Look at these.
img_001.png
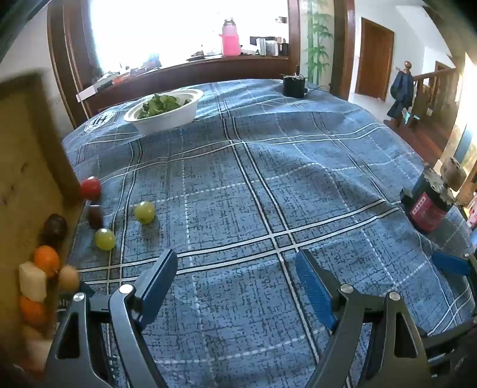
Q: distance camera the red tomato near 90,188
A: about 18.1 cm
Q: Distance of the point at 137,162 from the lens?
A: about 24.4 cm
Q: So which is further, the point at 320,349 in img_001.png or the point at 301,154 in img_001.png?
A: the point at 301,154 in img_001.png
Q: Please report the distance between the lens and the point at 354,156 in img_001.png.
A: about 22.2 cm
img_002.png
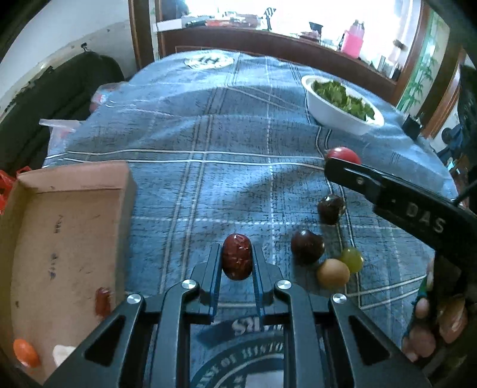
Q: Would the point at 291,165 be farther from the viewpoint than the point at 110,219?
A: yes
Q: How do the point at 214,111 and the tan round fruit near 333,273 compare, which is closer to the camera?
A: the tan round fruit near 333,273
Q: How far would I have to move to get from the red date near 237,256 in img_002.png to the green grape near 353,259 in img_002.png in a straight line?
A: about 10.2 cm
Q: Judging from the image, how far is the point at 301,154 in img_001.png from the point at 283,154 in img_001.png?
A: about 2.7 cm
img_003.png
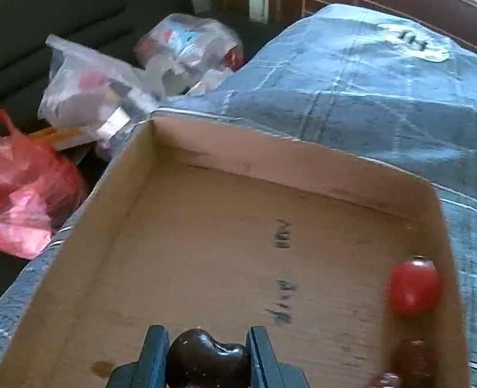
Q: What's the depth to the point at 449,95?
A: about 39.8 cm
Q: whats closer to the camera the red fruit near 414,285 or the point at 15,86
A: the red fruit near 414,285
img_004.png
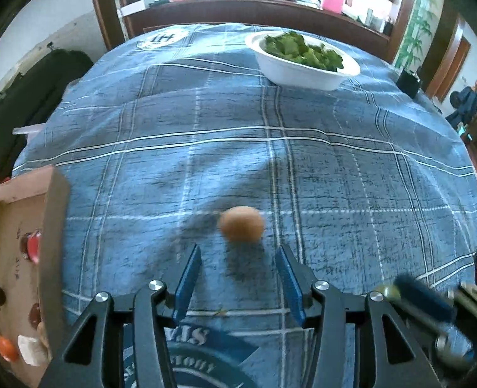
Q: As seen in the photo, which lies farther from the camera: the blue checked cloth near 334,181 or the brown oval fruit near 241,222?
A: the blue checked cloth
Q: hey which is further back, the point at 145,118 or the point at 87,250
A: the point at 145,118
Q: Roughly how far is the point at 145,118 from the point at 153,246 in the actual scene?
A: about 13.7 cm
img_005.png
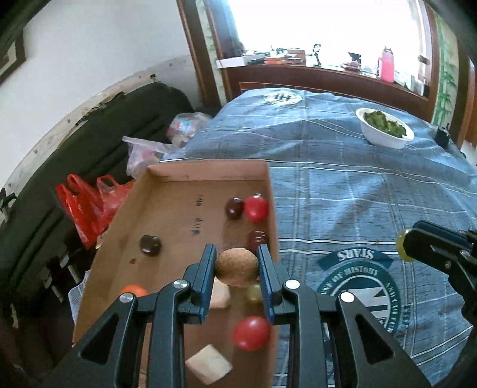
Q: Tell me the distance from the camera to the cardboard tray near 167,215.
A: about 25.3 cm
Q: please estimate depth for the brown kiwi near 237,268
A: about 10.3 cm
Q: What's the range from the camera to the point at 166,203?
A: about 27.0 cm
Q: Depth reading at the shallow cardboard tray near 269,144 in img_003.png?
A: about 23.8 cm
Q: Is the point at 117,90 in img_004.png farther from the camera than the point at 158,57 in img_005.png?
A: no
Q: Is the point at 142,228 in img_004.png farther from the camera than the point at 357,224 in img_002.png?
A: no
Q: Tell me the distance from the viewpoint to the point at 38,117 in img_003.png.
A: about 77.4 cm
